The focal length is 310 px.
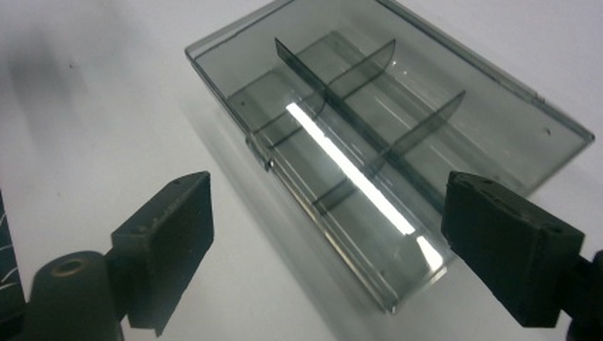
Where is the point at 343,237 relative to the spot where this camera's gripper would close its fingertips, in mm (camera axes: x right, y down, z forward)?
(16, 33, 68)

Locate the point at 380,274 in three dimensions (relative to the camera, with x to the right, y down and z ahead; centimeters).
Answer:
(4.4, 5.8, 16.9)

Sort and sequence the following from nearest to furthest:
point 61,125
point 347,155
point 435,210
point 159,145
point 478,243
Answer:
point 478,243
point 435,210
point 347,155
point 159,145
point 61,125

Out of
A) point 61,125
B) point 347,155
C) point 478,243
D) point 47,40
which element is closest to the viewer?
point 478,243

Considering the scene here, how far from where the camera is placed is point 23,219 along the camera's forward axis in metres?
0.22

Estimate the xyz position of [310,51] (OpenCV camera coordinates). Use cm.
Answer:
(0.8, -9.4, 24.7)

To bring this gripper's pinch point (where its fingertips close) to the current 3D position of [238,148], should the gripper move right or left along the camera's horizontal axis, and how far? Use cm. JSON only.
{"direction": "left", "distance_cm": 5.3}

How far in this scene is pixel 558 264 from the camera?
0.210 feet

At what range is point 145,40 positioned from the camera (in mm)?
284

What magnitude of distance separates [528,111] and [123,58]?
32.4 cm

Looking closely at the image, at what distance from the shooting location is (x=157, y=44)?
27.9cm

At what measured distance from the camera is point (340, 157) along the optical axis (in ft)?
0.67

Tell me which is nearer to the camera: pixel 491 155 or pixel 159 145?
pixel 491 155

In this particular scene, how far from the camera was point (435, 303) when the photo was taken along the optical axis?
0.16m

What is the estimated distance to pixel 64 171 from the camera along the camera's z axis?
0.23 metres

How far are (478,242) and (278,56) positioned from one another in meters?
0.21

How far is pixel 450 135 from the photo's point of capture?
19.8 cm

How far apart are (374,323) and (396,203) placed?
67mm

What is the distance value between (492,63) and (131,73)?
11.33 inches

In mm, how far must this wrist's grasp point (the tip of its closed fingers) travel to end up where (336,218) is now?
78

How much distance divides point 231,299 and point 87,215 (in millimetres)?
122

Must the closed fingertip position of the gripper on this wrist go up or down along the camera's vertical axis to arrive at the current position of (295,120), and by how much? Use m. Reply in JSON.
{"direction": "up", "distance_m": 0.042}

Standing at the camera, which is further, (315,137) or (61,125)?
(61,125)

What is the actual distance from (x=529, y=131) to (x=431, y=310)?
0.416ft

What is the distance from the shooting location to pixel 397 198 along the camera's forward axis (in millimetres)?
185

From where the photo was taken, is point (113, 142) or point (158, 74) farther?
point (158, 74)

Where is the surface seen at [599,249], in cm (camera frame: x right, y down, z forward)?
(15.5, 4.1, 16.0)
